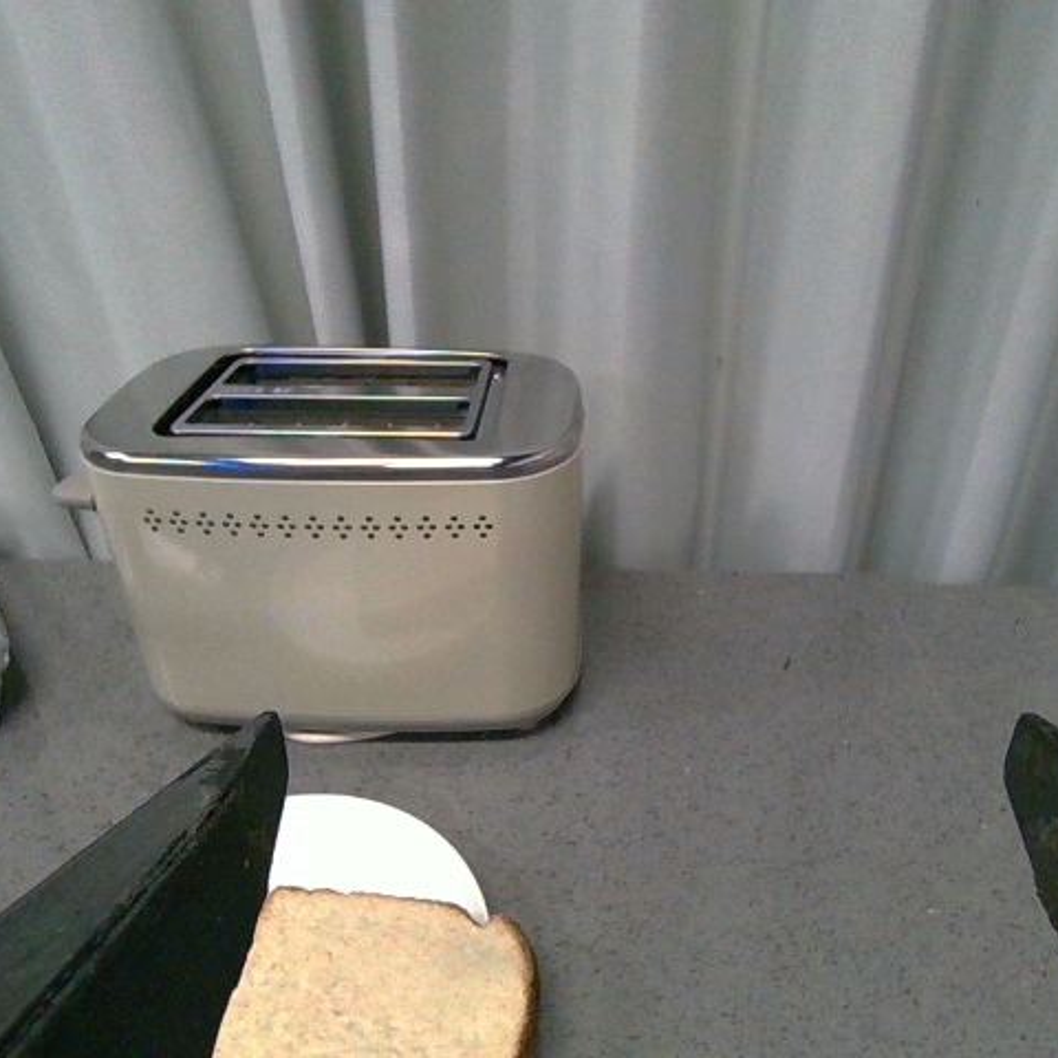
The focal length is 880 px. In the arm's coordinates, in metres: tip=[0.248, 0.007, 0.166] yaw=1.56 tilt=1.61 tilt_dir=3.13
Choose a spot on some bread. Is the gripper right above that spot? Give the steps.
Bread: pixel (351, 975)
Spot straight below the gripper: below the picture
Gap right in the picture: about -0.098 m
Gap up in the picture: about 0.152 m
Picture right, in the arm's axes = (cos(yaw), sin(yaw)) = (cos(1.56), sin(1.56)) = (0.011, 1.000)
Picture up, in the arm's axes = (-sin(yaw), cos(yaw)) = (-1.000, 0.011)
Move = gap right * picture right + gap up * picture up = -0.098 * (0.011, 1.000) + 0.152 * (-1.000, 0.011) = (-0.153, -0.096) m
Goal = tip + move = (0.248, 0.007) + (-0.153, -0.096) = (0.095, -0.089) m
Distance to move = sqrt((-0.153)^2 + (-0.096)^2) = 0.181 m
Lined up (within 0.02 m)? 0.181 >= 0.02, so no
